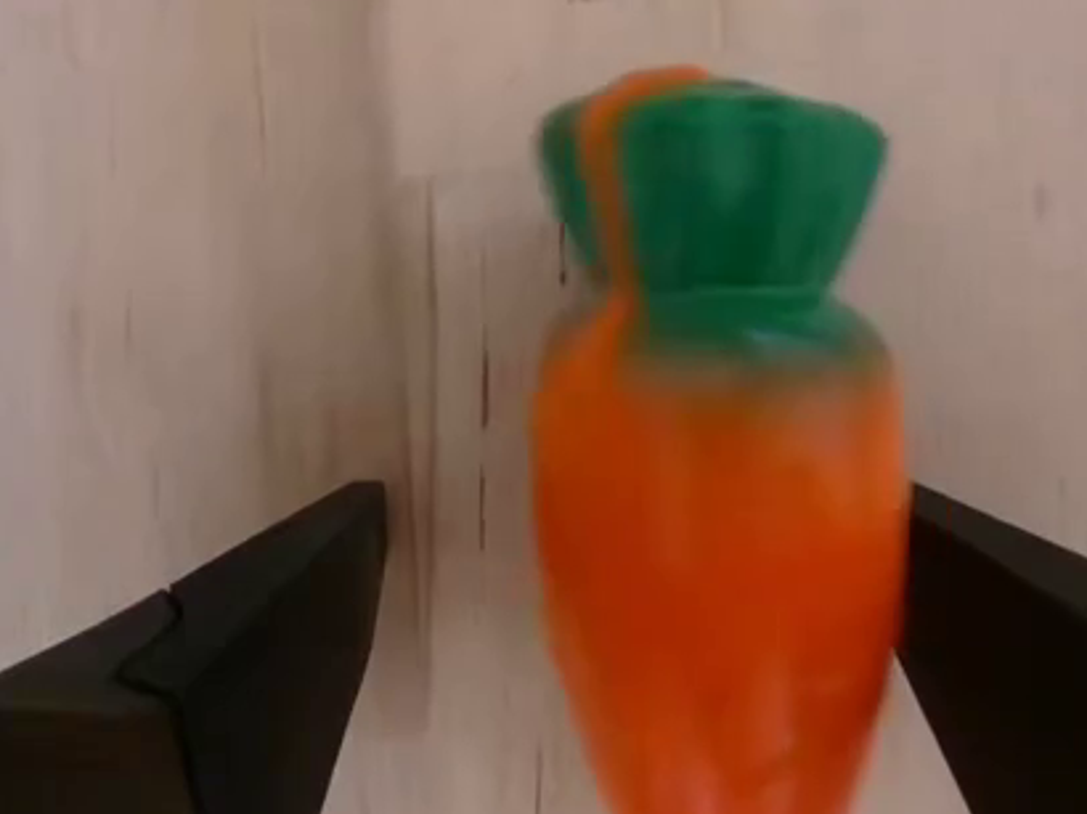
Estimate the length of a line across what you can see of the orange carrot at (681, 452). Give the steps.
True span: about 3.6 cm
Edge pixels: (531, 452), (902, 452)
Span in pixels = 902 - 531 = 371 px
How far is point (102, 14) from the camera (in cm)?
10.2
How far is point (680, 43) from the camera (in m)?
0.102
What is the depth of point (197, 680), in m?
0.060
